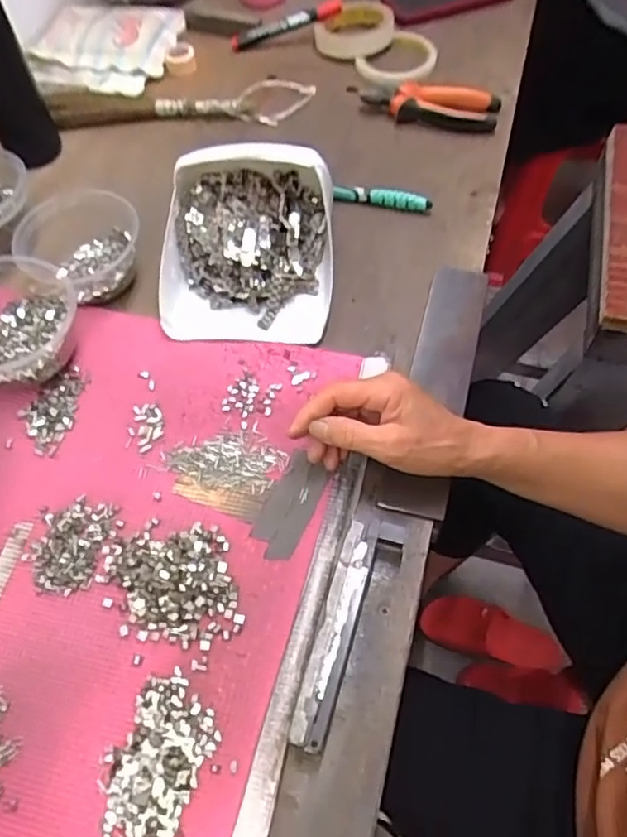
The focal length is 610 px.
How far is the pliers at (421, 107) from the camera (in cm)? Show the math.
Opposite edges: (359, 93), (498, 114)
True size across the view ≈ 15.9 cm
Apparent size = √((498 - 359)² + (114 - 93)²) = 141 px
Depth = focal length × true size / apparent size = 610 × 15.9 / 141 = 68.8 cm
